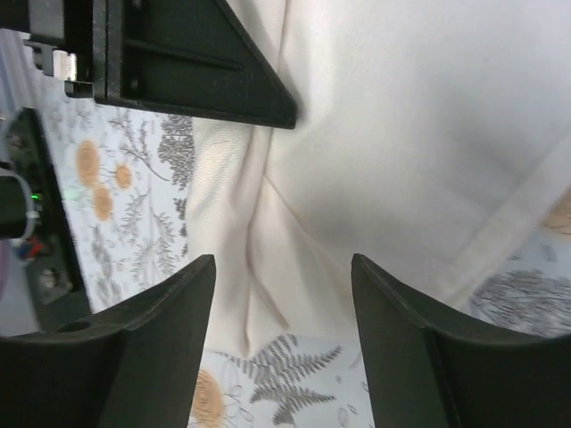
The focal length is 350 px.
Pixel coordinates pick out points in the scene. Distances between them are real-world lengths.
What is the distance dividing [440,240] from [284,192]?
8.2 centimetres

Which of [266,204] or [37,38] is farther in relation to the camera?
[266,204]

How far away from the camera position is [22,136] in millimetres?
359

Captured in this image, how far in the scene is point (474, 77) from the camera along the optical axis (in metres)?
0.137

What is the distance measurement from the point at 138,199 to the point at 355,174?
17.4 centimetres

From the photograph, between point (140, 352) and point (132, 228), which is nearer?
point (140, 352)

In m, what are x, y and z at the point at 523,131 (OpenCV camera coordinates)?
(0.089, -0.032, 0.129)

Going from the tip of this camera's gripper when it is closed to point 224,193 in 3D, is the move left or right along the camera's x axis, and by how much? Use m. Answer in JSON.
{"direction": "left", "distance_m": 0.032}

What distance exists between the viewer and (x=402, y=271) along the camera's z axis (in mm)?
158

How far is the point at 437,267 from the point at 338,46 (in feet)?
0.368

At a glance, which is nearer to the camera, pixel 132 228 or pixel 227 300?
pixel 227 300

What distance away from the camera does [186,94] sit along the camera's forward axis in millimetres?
149

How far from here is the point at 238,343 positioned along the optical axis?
0.207 meters

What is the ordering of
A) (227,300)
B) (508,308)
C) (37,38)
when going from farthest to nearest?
(227,300), (508,308), (37,38)

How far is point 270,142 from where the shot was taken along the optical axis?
193 millimetres

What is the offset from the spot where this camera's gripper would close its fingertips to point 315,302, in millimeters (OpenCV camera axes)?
(17, 26, 36)

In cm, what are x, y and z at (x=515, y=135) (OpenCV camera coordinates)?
(8.7, -3.1, 13.1)

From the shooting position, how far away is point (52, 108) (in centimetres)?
33.3

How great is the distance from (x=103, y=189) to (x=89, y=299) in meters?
0.104

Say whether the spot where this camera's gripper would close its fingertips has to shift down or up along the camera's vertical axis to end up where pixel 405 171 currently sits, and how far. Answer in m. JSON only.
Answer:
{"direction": "up", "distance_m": 0.040}

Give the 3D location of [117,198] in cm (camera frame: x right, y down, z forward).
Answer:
(-13.6, -1.6, 28.0)

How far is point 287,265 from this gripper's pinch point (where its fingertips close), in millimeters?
45

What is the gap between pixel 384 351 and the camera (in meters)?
0.101

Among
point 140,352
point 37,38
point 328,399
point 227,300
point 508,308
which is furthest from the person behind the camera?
point 227,300

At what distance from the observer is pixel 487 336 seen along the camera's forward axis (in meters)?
0.065

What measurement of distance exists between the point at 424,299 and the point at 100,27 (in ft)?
0.457

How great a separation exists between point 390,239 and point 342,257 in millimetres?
26
